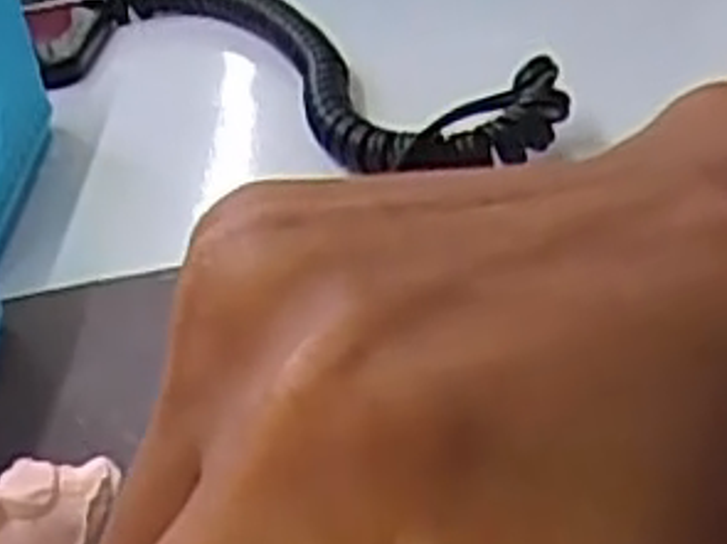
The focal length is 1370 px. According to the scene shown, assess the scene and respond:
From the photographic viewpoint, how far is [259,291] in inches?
6.00

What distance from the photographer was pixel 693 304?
0.163 metres

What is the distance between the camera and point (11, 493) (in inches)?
9.38

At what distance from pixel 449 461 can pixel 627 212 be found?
0.052 metres

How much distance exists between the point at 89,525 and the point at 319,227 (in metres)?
0.105

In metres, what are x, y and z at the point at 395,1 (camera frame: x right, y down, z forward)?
(0.020, -0.172, 0.886)

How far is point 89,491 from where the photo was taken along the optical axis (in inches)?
9.39

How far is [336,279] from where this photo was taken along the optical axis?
15.2 centimetres

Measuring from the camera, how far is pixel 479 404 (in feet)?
0.465

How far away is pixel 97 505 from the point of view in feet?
0.781

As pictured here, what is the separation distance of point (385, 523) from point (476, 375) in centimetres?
1.8

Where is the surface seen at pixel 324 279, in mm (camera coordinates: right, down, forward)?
(-4, 1, 152)

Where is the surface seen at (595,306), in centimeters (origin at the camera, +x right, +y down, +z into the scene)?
(2.6, 0.4, 15.8)

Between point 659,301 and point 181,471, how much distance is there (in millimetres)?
58

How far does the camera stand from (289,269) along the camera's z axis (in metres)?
0.153

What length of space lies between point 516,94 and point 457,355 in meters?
0.252

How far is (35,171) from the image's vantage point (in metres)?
0.433
